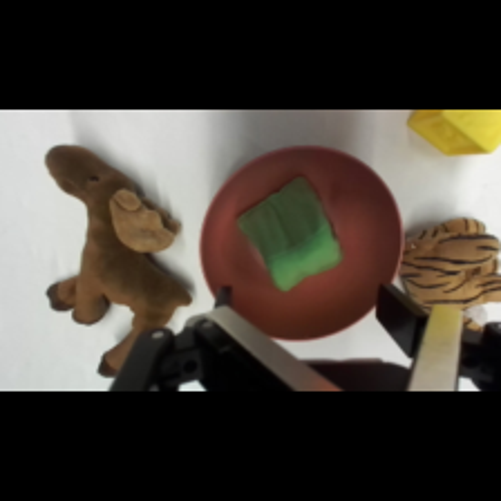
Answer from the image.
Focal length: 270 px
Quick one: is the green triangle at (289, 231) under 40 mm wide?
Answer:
no
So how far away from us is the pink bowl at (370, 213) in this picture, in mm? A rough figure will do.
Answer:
approx. 250 mm
